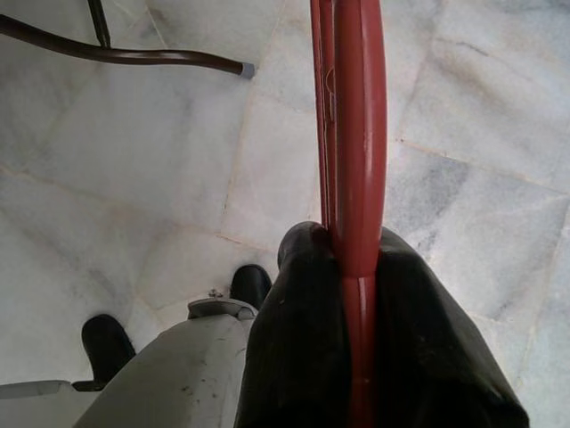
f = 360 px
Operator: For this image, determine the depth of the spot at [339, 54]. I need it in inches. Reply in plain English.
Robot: 2.6 in, roughly.
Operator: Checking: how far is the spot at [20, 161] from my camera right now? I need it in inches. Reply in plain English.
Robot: 24.7 in, roughly.
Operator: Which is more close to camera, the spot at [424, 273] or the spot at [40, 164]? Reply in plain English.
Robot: The nearer one is the spot at [424, 273].
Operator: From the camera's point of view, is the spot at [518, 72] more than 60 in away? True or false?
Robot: false
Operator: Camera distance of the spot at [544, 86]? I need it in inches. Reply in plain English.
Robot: Around 25.7 in.
